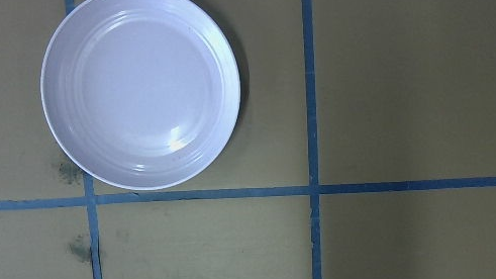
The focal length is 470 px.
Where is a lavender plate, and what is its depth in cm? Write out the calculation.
Pixel: (141, 88)
Edge pixels: (40, 88), (240, 88)
Size in the image = 240 - 40 = 200 px
Real size ≈ 20.0 cm
Depth = focal length * real size / size in the image = 470 * 20.0 / 200 = 47.0 cm
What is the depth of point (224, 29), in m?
0.47
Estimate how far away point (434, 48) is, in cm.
46.9
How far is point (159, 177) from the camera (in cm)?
48.2
